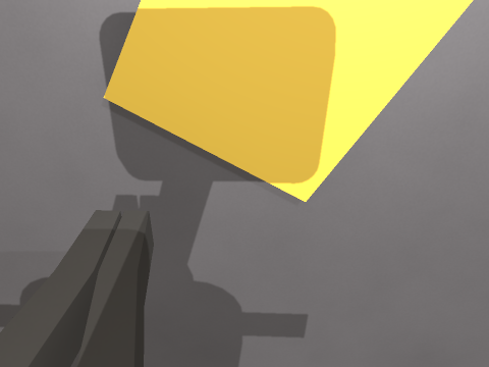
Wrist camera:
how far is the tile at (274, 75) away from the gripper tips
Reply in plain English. The tile at (274, 75) sits 2.4 inches from the gripper's fingertips.
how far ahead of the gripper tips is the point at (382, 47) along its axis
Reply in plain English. The along-axis distance from the fingertips to the point at (382, 47) works out to 0.6 inches.
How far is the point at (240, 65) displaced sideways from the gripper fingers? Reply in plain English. I need to move sideways to line up with the point at (240, 65), and the move is 1.3 inches right.
